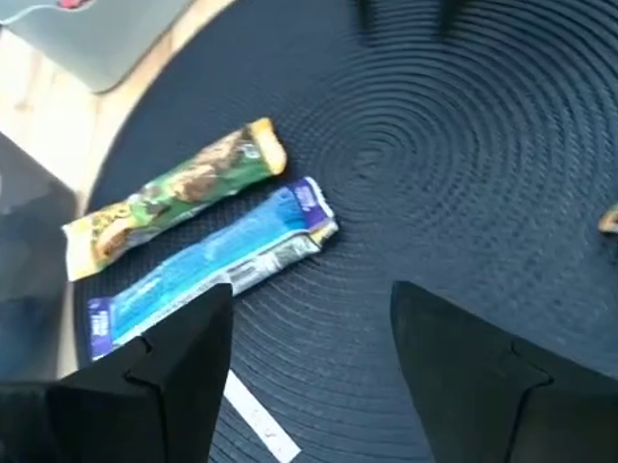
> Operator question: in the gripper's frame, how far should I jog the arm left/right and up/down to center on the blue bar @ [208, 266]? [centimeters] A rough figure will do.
left by 4 centimeters; down by 3 centimeters
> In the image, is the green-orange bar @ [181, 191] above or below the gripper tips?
above
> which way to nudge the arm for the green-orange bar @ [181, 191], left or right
left
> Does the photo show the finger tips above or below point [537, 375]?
above
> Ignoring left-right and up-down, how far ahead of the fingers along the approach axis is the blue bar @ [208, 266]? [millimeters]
about 89 millimeters
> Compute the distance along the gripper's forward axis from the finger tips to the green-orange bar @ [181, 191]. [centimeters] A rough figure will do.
about 13 centimeters
